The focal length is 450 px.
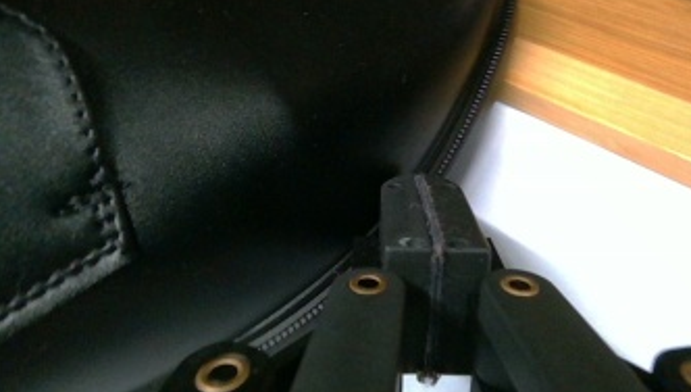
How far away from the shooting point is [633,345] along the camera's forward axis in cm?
10.0

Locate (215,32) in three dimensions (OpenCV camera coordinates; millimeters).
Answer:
(-25, -32, 87)

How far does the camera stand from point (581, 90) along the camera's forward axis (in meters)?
0.127

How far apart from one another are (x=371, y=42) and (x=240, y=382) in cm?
7.1

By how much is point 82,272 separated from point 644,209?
12.7 centimetres

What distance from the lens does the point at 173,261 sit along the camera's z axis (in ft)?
0.251

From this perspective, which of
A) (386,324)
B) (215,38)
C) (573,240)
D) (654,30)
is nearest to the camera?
(386,324)

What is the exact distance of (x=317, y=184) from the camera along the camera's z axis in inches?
3.50

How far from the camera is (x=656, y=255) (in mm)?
109

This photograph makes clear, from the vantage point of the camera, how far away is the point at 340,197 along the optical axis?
0.092 m

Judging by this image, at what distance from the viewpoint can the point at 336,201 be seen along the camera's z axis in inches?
3.61

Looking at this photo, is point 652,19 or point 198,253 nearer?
point 198,253

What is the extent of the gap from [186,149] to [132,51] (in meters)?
0.022

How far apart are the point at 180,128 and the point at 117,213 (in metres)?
0.017

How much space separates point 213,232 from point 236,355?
0.091ft

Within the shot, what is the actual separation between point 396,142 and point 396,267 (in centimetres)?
3.2

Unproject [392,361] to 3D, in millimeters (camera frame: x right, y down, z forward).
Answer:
(6, 21, 57)

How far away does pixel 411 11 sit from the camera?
0.346 feet

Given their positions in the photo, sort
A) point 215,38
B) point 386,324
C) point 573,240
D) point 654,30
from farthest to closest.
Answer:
1. point 654,30
2. point 573,240
3. point 215,38
4. point 386,324

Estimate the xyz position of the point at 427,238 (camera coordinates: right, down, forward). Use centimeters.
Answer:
(1.4, 0.7, 7.8)

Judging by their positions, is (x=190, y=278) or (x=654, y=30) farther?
(x=654, y=30)

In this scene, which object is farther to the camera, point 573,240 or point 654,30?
point 654,30

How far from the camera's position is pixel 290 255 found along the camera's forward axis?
0.087 m
